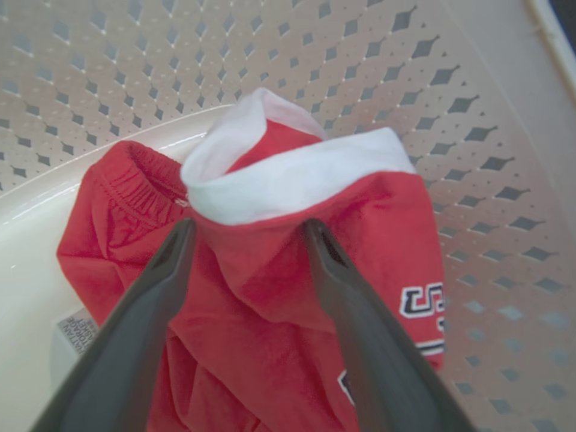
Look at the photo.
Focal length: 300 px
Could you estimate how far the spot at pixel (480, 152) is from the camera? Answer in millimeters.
113 mm
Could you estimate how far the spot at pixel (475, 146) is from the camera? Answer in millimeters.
113 mm
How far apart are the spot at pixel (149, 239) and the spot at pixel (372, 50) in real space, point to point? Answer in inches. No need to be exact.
5 in
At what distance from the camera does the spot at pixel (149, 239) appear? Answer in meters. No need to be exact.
0.14 m
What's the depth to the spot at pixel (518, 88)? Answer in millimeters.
94 mm
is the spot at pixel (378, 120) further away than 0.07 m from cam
yes
